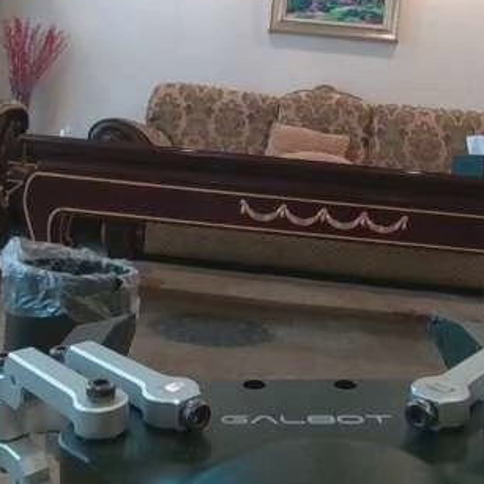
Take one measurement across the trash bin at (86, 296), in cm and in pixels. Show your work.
True size: about 23.2 cm
Edge pixels: (1, 294), (138, 298)
Apparent size = sqrt((138 - 1)^2 + (298 - 294)^2) = 137 px
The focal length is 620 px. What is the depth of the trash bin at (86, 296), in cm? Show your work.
Depth = focal length * true size / apparent size = 620 * 23.2 / 137 = 105.0 cm
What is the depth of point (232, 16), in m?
3.85
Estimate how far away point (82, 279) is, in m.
1.02
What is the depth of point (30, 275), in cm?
102.8
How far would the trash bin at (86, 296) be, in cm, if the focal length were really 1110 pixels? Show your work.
Depth = focal length * true size / apparent size = 1110 * 23.2 / 137 = 188.0 cm
